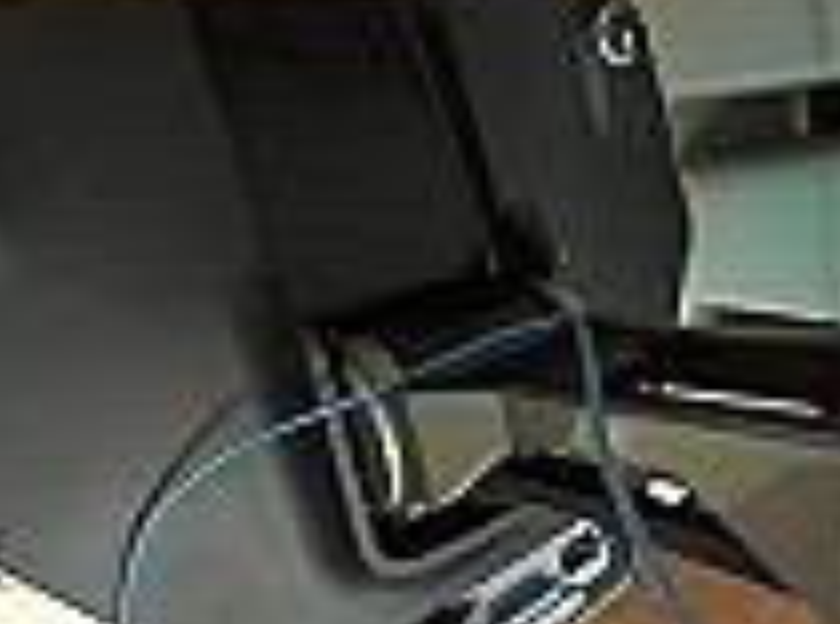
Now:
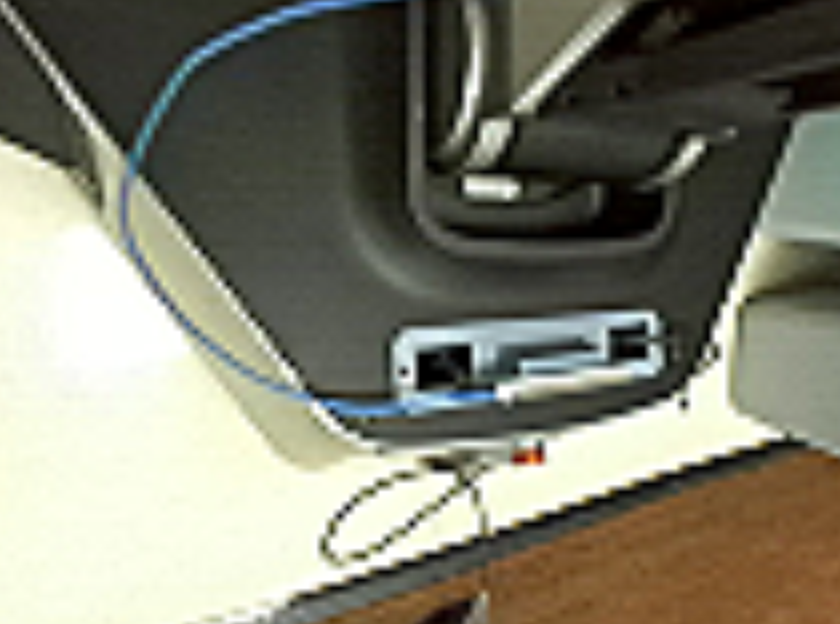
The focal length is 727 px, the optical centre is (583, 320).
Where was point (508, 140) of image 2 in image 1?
[437, 505]
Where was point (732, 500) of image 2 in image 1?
hidden
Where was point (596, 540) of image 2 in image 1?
hidden
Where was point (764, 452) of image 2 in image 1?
hidden
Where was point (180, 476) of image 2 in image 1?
out of view
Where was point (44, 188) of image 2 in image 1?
hidden
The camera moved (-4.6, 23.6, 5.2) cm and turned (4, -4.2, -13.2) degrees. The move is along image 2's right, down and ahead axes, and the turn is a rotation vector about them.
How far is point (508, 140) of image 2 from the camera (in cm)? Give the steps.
In image 1: (437, 505)
Lens distortion: small
Corrected for the turn = (437, 505) rotated by (-4, 4.2, 13.2) degrees = (445, 524)
Disparity in y = 524 - 140 = 384 px
Pixels from centre = 524 - 320 = 204 px
Depth = (focal length × move down - pixels from centre × move ahead) / disparity = (727 × 23.6 - 204 × 5.2) / 384 = (17157.2 - 1060.8) / 384 = 16096.4 / 384 = 41.9 cm
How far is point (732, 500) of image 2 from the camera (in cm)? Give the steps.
In image 1: hidden, so can't triangulate
Estimated depth ≈ 128.0 cm
